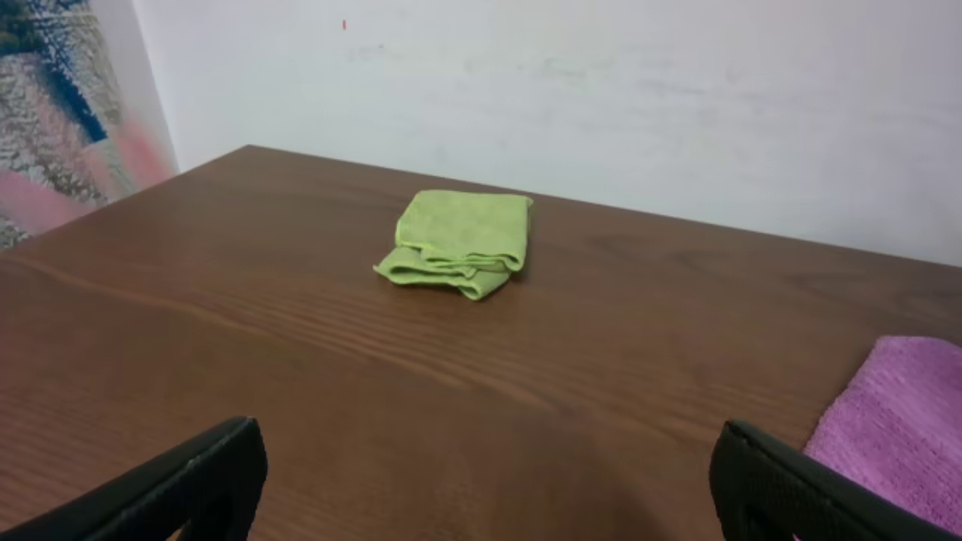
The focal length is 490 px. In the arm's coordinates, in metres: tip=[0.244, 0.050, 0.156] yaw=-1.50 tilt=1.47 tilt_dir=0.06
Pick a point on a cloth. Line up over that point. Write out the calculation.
Cloth: at (902, 429)
Where the gripper would land: below the picture
Offset right in the picture ≈ 0.296 m
Offset up in the picture ≈ 0.159 m
Picture right, in the arm's axes = (cos(yaw), sin(yaw)) = (cos(-1.50), sin(-1.50)) = (0.071, -0.997)
Picture up, in the arm's axes = (-sin(yaw), cos(yaw)) = (0.997, 0.071)
Move = offset right × picture right + offset up × picture up = 0.296 × (0.071, -0.997) + 0.159 × (0.997, 0.071) = (0.180, -0.284) m
Target = tip + move = (0.244, 0.050) + (0.180, -0.284) = (0.424, -0.234) m
Length of the move = √(0.180² + (-0.284)²) = 0.336 m
Lined up before the move (within 0.02 m)? 0.336 ≥ 0.02, so no
